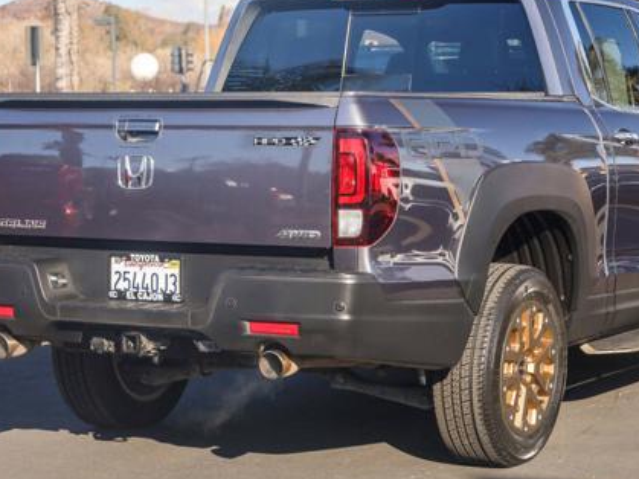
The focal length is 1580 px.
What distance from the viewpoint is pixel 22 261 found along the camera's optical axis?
256 inches

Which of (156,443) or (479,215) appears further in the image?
(156,443)

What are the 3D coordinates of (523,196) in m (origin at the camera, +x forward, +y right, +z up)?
(6.51, 0.85, 0.18)

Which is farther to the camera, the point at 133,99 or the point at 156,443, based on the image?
the point at 156,443

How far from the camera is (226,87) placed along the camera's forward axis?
828 centimetres

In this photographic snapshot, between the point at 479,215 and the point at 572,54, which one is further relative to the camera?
the point at 572,54

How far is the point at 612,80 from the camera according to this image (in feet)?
25.4

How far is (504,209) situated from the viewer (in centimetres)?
638

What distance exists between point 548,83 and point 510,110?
0.72 metres

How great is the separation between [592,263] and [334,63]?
1.72 metres

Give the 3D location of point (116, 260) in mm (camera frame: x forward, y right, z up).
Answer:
(6395, -817, -83)

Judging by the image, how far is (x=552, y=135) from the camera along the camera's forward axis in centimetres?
688

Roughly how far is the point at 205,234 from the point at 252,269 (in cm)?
25

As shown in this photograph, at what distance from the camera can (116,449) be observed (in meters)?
7.37

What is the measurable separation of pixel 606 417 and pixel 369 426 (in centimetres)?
118

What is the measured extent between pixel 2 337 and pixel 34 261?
436mm

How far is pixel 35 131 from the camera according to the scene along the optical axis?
6557mm

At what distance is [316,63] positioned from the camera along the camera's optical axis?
7.99m

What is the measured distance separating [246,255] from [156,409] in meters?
1.97

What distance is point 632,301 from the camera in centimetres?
765

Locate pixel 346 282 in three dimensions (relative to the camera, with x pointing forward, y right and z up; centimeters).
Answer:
(583, 10, -16)
